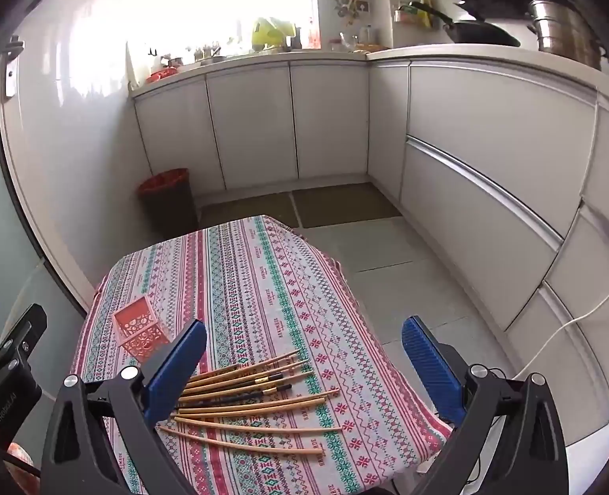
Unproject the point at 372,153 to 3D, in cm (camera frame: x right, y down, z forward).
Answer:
(36.1, -50.4, 120.7)

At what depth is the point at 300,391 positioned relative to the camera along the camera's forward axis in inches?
11.69

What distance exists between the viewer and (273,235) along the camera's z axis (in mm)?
592

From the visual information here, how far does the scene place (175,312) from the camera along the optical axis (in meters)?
0.416

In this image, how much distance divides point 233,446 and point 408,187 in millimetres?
1015

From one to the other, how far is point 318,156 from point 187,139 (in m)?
0.686

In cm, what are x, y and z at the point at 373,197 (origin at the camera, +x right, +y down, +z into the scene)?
(36.6, -26.9, 124.2)

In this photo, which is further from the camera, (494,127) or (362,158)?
(362,158)

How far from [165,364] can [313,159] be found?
4.159ft

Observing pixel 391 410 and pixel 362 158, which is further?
pixel 362 158

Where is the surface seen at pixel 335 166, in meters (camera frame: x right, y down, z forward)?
(0.167, -0.442, 1.279)

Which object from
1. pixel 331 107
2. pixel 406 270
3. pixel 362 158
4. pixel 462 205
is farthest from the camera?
pixel 362 158

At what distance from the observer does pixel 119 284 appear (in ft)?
1.577

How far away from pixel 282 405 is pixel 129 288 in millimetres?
449

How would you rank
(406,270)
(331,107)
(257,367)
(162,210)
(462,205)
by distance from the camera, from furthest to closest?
(331,107)
(162,210)
(406,270)
(462,205)
(257,367)

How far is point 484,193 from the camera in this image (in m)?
0.515

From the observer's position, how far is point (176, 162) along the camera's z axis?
1.088 m

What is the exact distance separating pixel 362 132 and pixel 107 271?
4.354 feet

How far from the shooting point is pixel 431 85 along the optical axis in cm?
58.8

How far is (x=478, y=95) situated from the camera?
0.418 metres

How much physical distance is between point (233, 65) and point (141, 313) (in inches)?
42.66

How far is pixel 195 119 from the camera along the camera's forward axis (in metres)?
0.975

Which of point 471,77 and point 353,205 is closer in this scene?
point 471,77
